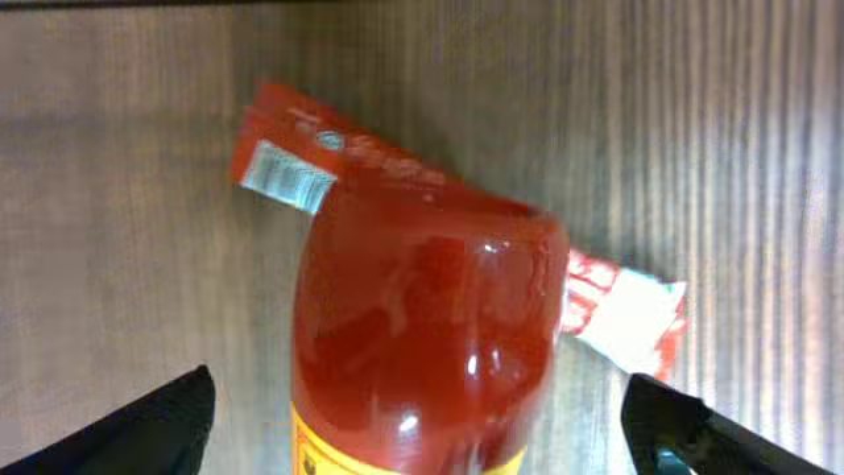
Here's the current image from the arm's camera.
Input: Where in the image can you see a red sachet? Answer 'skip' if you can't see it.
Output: <335, 139>
